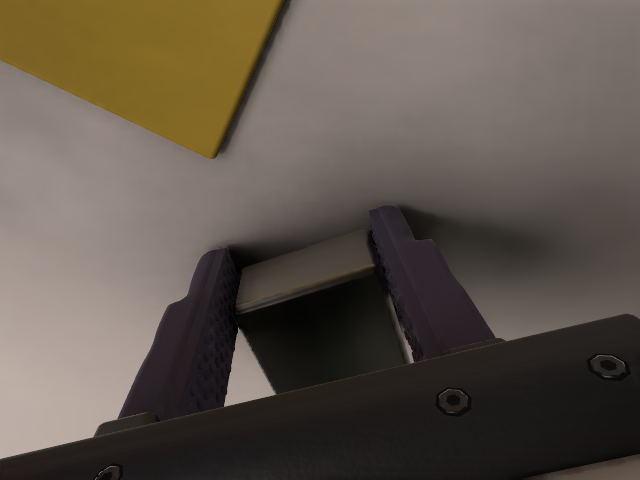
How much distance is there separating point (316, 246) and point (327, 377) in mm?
46

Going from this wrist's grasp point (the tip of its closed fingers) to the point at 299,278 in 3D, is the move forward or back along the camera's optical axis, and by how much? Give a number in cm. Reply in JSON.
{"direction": "back", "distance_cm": 1.9}

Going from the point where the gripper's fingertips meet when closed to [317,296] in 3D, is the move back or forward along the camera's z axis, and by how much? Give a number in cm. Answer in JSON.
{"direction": "back", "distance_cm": 2.4}

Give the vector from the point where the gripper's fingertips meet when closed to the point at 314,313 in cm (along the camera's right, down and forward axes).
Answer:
(0.4, 1.9, -2.1)

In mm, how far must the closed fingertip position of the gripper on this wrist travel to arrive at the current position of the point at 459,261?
60

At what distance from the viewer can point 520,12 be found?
12.2 centimetres

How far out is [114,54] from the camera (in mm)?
117

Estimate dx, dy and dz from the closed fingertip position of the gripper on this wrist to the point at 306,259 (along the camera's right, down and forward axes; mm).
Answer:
(1, 2, -10)

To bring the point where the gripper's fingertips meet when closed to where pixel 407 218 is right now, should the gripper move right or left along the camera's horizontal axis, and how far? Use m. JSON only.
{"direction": "right", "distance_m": 0.038}

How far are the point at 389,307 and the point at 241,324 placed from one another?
4.7 centimetres

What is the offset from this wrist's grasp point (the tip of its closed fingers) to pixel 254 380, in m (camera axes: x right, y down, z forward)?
(-0.023, 0.057, 0.030)

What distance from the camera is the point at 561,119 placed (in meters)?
0.137

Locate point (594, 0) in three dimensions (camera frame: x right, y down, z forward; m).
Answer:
(0.080, -0.070, 0.122)

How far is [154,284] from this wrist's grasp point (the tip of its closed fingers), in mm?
58

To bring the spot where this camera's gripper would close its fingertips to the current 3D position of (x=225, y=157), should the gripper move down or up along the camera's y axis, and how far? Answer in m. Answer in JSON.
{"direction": "up", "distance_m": 0.031}

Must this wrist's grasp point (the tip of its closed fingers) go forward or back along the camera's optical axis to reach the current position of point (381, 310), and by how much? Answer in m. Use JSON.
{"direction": "back", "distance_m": 0.020}

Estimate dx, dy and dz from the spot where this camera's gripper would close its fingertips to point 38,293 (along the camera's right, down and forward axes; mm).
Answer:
(-100, 16, 4)

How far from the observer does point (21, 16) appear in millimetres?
111

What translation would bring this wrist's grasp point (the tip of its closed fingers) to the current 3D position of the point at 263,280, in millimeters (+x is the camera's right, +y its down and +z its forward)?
(-13, 9, -13)

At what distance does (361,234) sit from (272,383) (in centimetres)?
6.0
